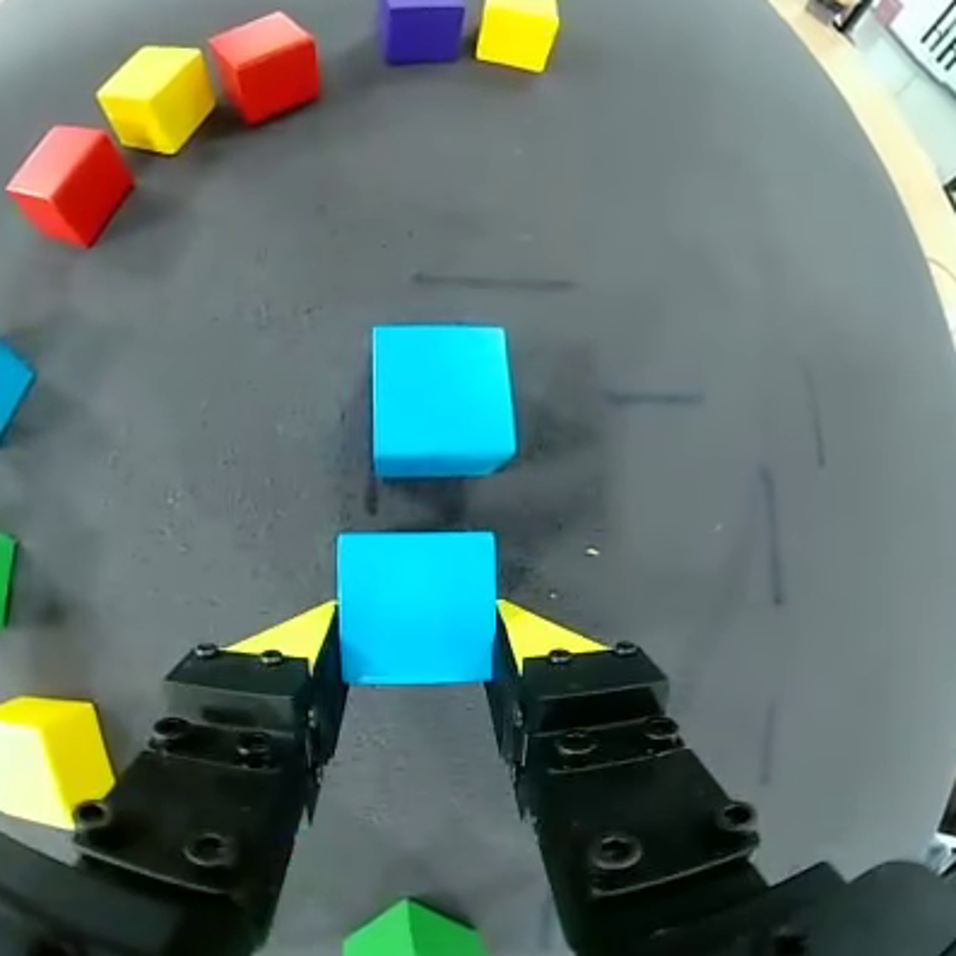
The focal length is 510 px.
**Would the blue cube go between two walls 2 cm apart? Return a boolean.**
False

